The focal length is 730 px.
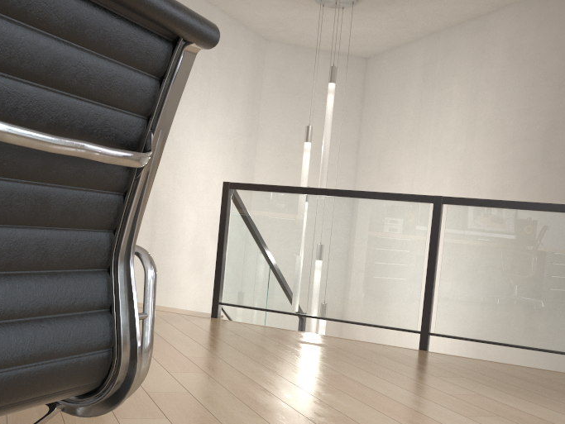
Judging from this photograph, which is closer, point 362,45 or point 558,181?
point 558,181

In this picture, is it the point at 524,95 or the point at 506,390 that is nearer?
the point at 506,390

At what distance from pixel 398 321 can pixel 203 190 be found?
2791 mm

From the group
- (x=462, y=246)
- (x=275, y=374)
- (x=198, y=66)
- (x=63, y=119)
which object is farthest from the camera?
(x=198, y=66)

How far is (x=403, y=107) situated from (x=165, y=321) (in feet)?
12.5

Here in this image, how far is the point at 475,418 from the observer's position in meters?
3.00

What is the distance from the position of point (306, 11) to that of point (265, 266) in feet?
9.10

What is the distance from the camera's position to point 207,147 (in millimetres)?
6980

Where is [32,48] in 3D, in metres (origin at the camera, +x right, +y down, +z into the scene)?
(-0.28, -0.18, 0.81)

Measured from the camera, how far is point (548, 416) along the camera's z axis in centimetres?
317

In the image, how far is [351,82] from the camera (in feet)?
27.6

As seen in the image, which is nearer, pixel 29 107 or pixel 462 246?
pixel 29 107

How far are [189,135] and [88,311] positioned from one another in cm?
571

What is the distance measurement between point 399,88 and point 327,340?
147 inches

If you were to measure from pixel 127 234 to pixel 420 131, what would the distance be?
6440 mm

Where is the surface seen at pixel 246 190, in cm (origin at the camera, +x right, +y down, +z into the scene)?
(-26, -15, 531)

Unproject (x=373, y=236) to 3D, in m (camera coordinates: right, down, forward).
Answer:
(0.61, 0.17, 4.92)

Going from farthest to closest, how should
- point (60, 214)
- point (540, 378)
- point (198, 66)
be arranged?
point (198, 66) > point (540, 378) > point (60, 214)

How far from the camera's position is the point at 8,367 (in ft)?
2.89

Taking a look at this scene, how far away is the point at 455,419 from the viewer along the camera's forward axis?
295 centimetres

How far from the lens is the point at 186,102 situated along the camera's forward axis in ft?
21.6

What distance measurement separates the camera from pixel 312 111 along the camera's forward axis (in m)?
8.22

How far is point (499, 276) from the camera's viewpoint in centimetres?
460
